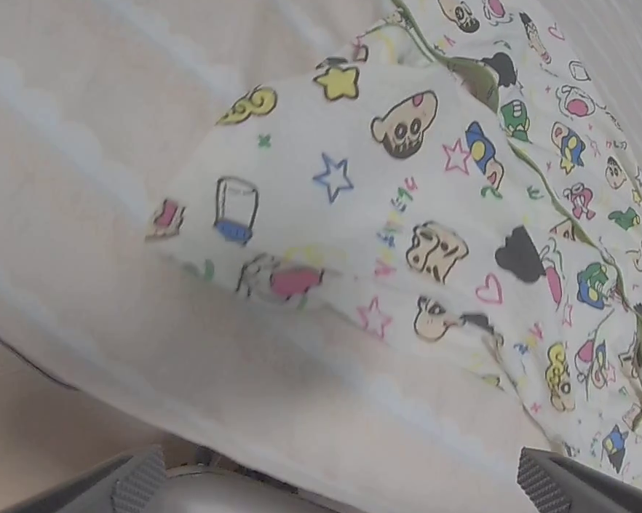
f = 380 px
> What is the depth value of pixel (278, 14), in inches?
Around 8.3 in.
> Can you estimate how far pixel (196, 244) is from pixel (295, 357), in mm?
Around 75 mm.
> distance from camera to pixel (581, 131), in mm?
Around 339 mm.
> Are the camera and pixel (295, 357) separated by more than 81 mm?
Yes.
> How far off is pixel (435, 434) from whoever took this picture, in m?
Around 0.216 m.
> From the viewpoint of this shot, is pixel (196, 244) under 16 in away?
Yes.
